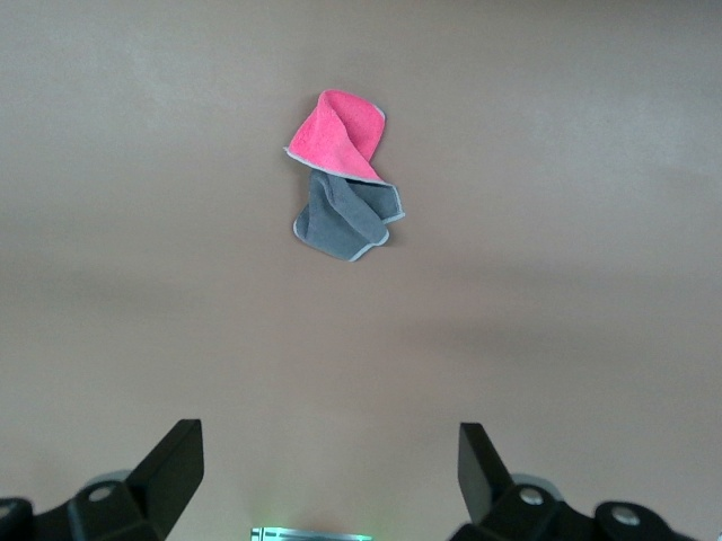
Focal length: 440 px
Question: Report the point-to-point distance between the surface at (188, 211) and the surface at (149, 103). Tell me briefly.
Answer: Approximately 5.4 inches.

Question: What is the direct line distance between the surface at (654, 168) and the surface at (72, 165)? Tell me briefly.
Answer: 29.2 inches

Question: In this picture, how far from the camera is the surface at (607, 401)? Tell me briefly.
Answer: The camera is 25.1 inches from the surface at (607, 401).

Question: The surface at (420, 143) is how far from the surface at (669, 463)? Tell me briefly.
Answer: Straight line: 24.3 inches.

Question: Compared with the surface at (654, 168), is the surface at (669, 463) farther from the camera? Yes or no?
Answer: Yes.

Question: In this picture, how far from the camera is the surface at (188, 211)? Tell me briefly.
Answer: Maybe 22.2 inches.

Question: What's the camera's distance to the surface at (72, 165)? Tell me briefly.
Answer: Somewhere near 21.5 inches.

Question: How far into the scene is the surface at (149, 103), counting from the camera? Tell me briefly.
Answer: Approximately 20.8 inches.

